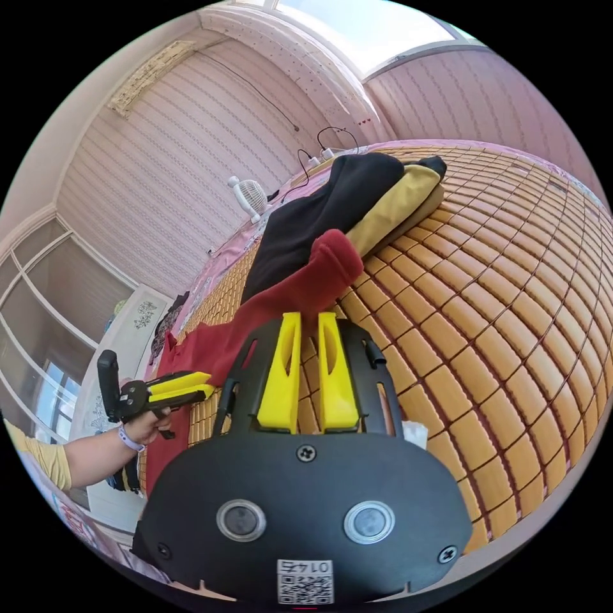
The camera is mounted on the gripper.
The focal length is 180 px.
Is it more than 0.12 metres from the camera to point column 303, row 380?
yep

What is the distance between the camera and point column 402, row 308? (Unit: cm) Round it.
It's about 15 centimetres away.

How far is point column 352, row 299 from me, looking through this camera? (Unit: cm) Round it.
19 centimetres.

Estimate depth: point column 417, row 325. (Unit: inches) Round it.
5 inches.

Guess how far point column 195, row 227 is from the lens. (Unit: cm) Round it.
144 centimetres.

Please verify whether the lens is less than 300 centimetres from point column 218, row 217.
yep

